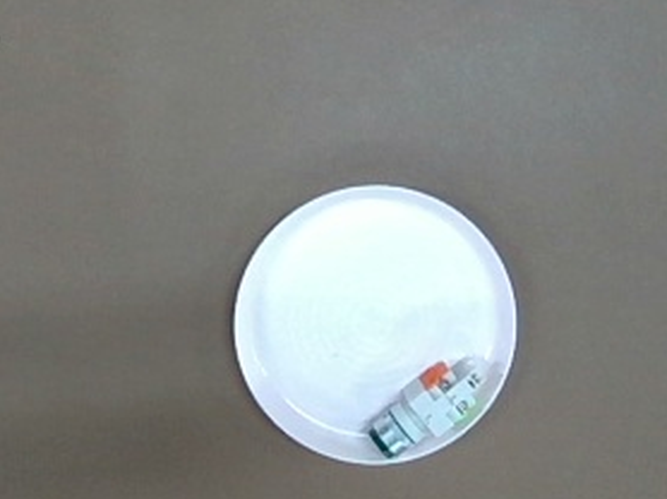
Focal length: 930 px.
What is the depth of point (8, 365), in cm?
63.7
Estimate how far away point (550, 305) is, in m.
0.618
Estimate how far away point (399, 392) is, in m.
0.620
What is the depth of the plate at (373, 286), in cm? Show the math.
Physical size ≈ 18.4 cm
Edge pixels: (250, 388), (501, 263)
Size in pixels = √((501 − 250)² + (388 − 263)²) = 280 px
Distance from the camera = focal length × physical size ÷ size in pixels = 930 × 18.4 ÷ 280 = 61.1 cm
